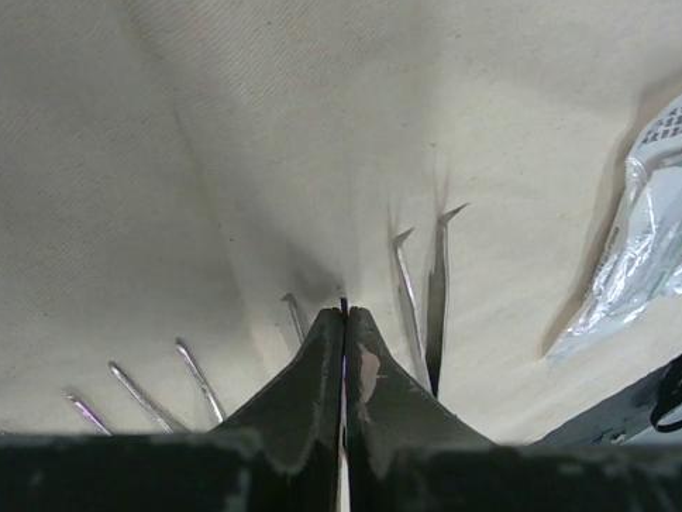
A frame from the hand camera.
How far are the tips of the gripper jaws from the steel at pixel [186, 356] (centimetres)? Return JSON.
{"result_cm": 3.8}

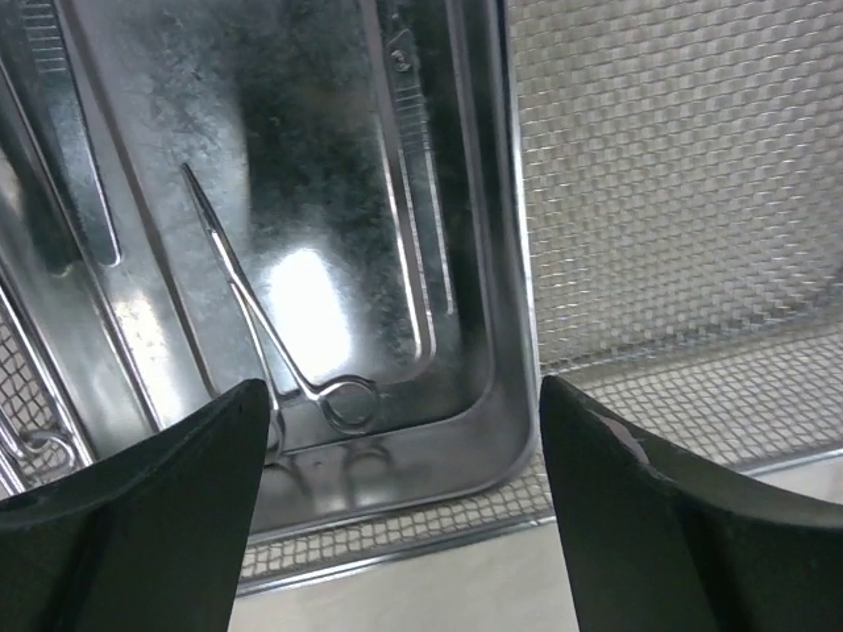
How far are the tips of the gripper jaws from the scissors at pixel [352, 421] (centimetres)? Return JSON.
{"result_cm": 10.7}

